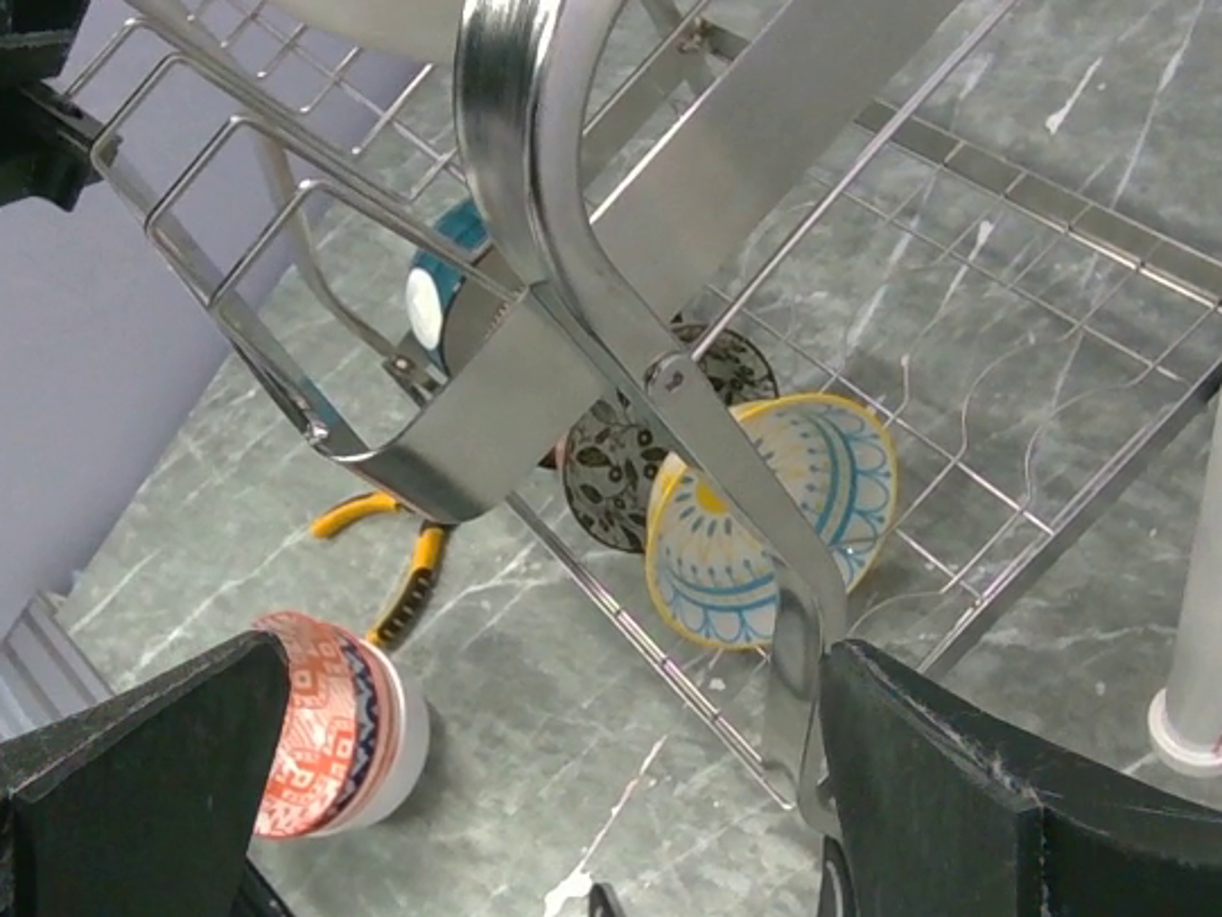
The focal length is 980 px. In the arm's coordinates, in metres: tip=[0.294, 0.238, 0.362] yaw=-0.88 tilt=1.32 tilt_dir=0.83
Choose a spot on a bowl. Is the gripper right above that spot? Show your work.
Bowl: at (821, 437)
Spot straight below the gripper: (949, 863)
Error right in the image: about -0.014 m
Error up in the image: about 0.170 m
Image right, in the arm's axes = (cos(yaw), sin(yaw)) = (cos(-0.88), sin(-0.88)) = (0.637, -0.771)
Image up, in the arm's axes = (-sin(yaw), cos(yaw)) = (0.771, 0.637)
Move = error right * image right + error up * image up = -0.014 * (0.637, -0.771) + 0.170 * (0.771, 0.637) = (0.122, 0.119) m
Goal = tip + move = (0.294, 0.238) + (0.122, 0.119) = (0.416, 0.357) m
Length of the move = sqrt(0.122^2 + 0.119^2) = 0.170 m
Lined up (within 0.02 m)? 0.170 >= 0.02, so no
